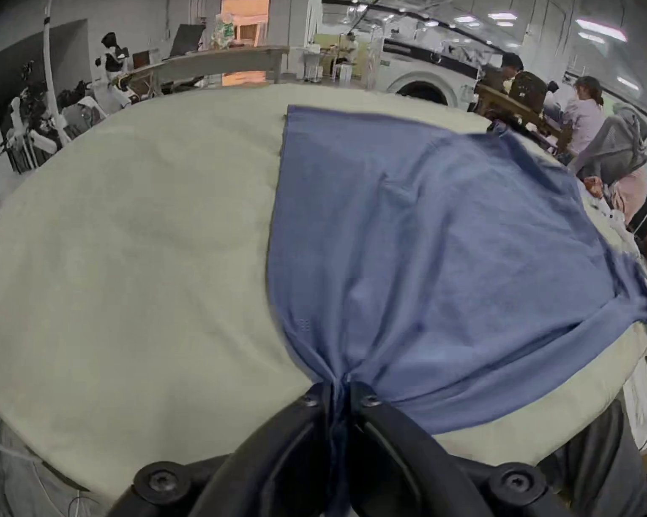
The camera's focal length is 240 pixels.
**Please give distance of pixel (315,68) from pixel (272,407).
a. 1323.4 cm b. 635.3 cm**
b

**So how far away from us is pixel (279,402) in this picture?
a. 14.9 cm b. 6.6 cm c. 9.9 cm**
c

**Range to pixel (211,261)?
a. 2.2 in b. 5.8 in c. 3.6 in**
b

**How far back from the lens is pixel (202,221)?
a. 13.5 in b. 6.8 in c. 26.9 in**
b

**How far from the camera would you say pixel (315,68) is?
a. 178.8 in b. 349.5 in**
a

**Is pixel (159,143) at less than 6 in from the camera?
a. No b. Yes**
a

